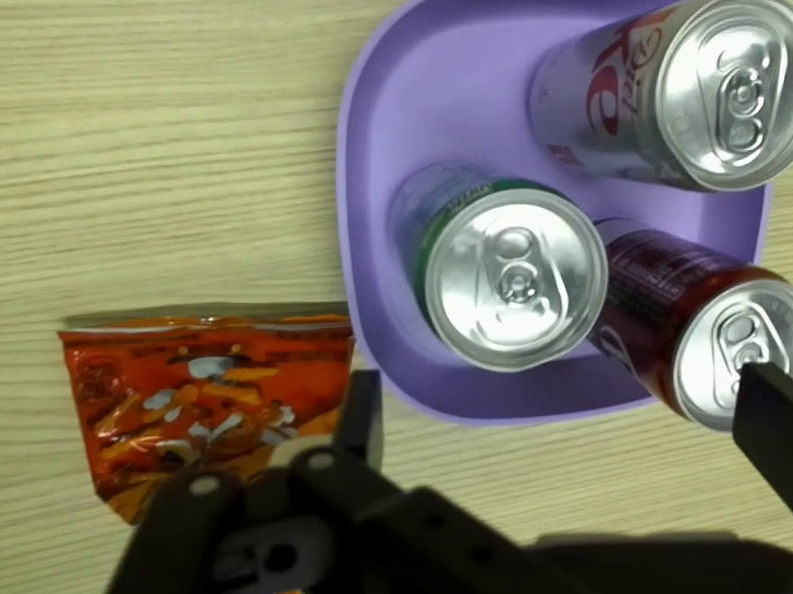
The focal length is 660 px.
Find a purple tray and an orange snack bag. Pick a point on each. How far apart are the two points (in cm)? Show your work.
Purple tray: at (440, 75), depth ≈ 26.6 cm
Orange snack bag: at (199, 389), depth ≈ 25.9 cm
Difference in the image plane ≈ 15.8 cm
Depth difference = 26.6 - 25.9 = 0.7 cm
Straight-line distance = sqrt(difference in the image plane^2 + depth difference^2) = sqrt(15.8^2 + 0.7^2) = 15.8 cm
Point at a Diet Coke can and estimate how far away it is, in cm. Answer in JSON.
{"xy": [680, 96], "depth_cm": 18.3}
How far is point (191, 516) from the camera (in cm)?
9.8
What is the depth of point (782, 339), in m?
0.215
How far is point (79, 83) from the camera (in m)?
0.246
